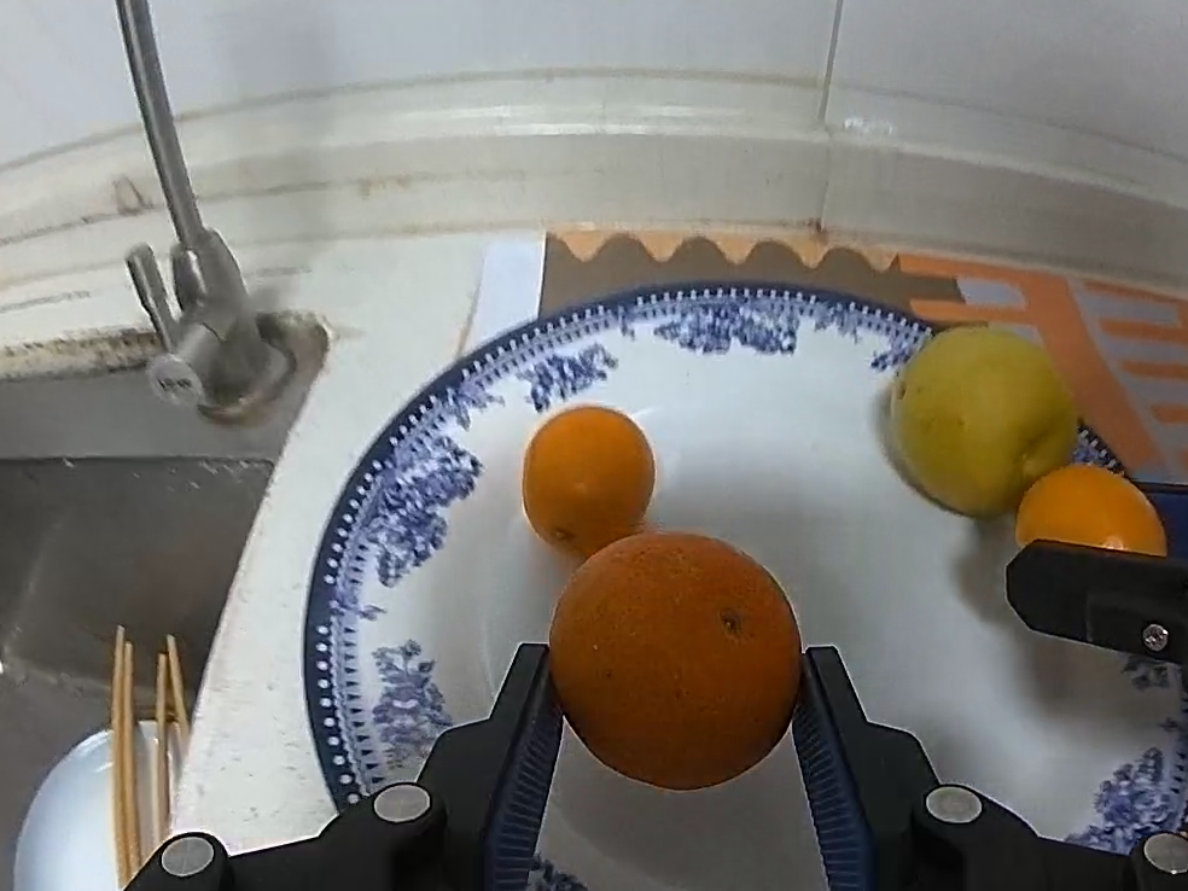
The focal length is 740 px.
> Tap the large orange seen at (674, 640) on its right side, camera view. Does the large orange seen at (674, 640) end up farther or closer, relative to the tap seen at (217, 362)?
closer
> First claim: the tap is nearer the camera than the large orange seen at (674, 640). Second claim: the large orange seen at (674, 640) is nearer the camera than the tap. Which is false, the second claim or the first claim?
the first claim
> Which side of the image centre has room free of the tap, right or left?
right
